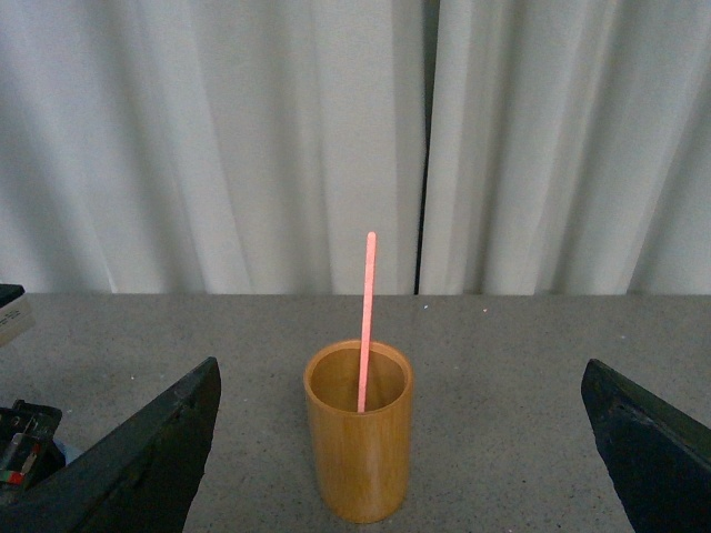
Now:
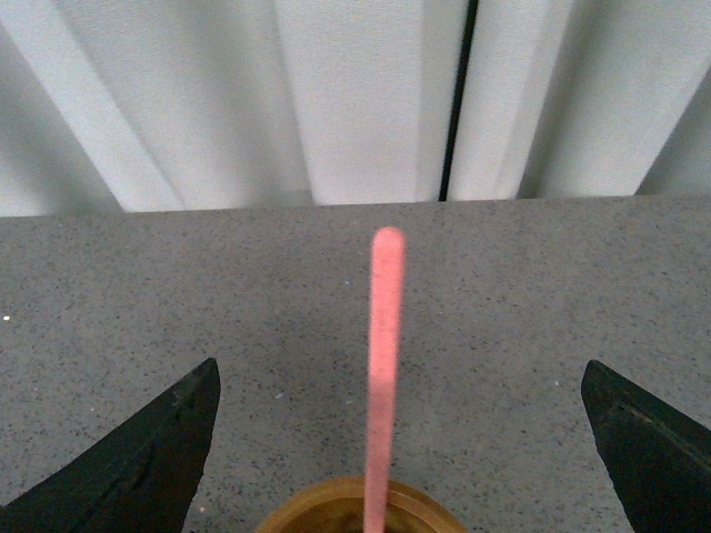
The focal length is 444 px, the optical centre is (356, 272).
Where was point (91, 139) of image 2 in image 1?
[211, 244]
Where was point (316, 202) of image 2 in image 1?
[335, 292]
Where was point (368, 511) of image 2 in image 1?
[365, 344]
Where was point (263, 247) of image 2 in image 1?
[303, 312]
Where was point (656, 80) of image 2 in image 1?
[525, 227]
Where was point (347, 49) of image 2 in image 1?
[361, 203]
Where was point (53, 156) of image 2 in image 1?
[177, 256]
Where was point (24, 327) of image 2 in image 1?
[153, 345]
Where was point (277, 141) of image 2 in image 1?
[315, 254]
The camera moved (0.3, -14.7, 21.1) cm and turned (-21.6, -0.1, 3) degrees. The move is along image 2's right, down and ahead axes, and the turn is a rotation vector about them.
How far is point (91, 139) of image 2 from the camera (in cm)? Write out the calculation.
Match in image 1: (211, 244)
Lens distortion: small
With the camera's turn undone = (211, 244) rotated by (21.6, 0.1, -3) degrees = (191, 72)
Parallax in x = 191 - 91 = 100 px
Pixels from centre = 191 - 356 = -165 px
Depth = (focal length × move right - pixels from centre × move ahead) / parallax = (444 × 0.3 - (-165) × 21.1) / 100 = (133.2 - (-3481.5)) / 100 = 3614.7 / 100 = 36.1 cm
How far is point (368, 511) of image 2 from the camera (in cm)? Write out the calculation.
Match in image 1: (365, 344)
Lens distortion: small
With the camera's turn undone = (365, 344) rotated by (21.6, 0.1, -3) degrees = (365, 174)
Parallax in y = 174 - 511 = -337 px
Pixels from centre = 174 - 272 = -98 px
Depth = (focal length × move down - pixels from centre × move ahead) / parallax = (444 × (-14.7) - (-98) × 21.1) / (-337) = (-6526.8 - (-2067.8)) / (-337) = -4459 / (-337) = 13.2 cm
